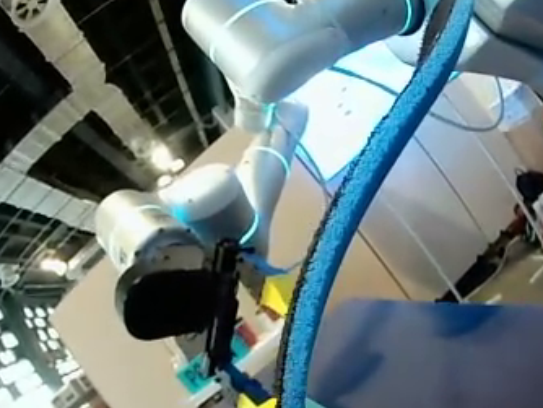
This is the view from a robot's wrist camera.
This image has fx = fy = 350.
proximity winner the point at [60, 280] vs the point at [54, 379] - The point at [54, 379]
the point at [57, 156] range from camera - 538 centimetres
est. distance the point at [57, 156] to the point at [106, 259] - 419 centimetres
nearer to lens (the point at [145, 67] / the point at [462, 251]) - The point at [462, 251]
